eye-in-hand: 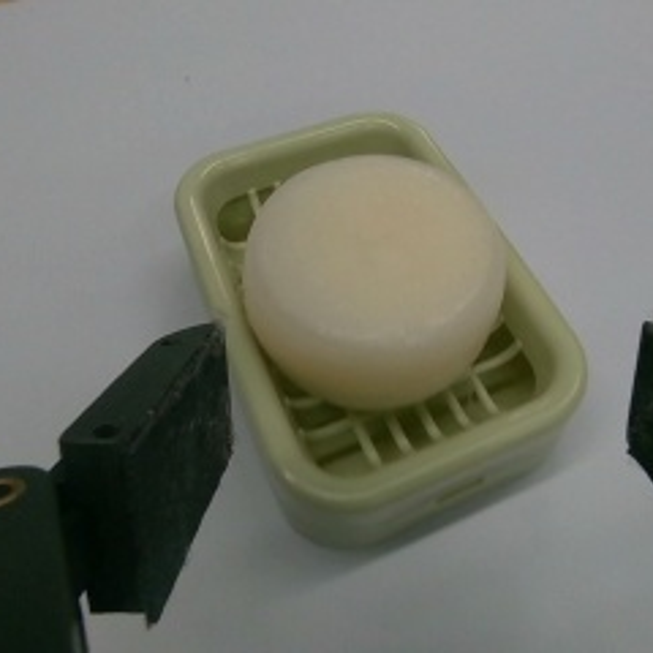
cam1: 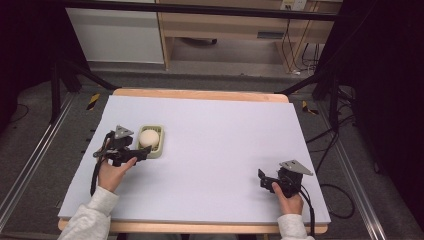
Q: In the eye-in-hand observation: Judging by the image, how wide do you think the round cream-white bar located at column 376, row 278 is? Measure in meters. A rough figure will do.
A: The real-world width of the round cream-white bar located at column 376, row 278 is close to 0.07 m.
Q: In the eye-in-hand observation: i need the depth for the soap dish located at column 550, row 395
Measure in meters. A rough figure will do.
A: The z-distance from the camera to the soap dish located at column 550, row 395 is 0.14 m.
